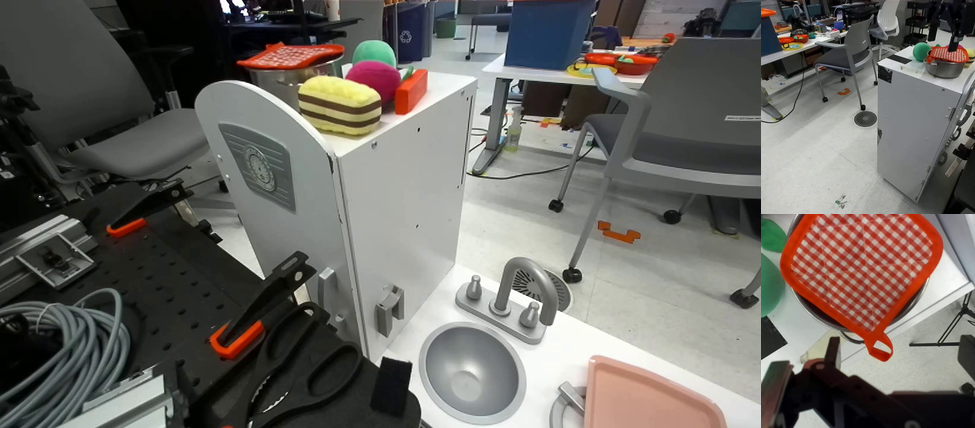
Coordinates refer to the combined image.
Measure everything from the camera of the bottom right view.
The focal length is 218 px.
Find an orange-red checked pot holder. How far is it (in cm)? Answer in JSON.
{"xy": [861, 268], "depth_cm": 18.5}
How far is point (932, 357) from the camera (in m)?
1.299
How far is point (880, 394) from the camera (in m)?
0.086
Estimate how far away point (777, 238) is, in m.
0.221
